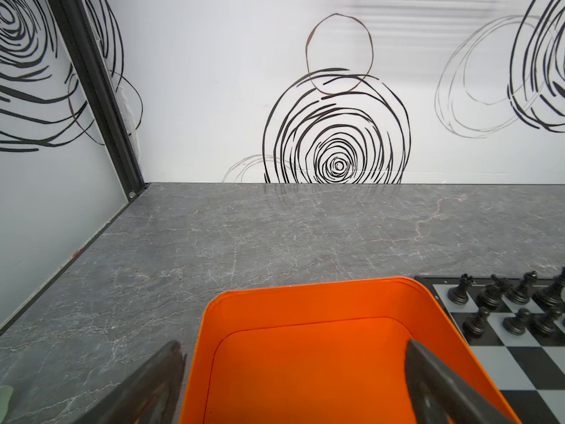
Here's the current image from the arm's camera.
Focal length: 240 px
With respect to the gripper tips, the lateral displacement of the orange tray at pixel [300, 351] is seven millimetres right.
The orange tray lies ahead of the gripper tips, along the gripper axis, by seventy-eight millimetres.
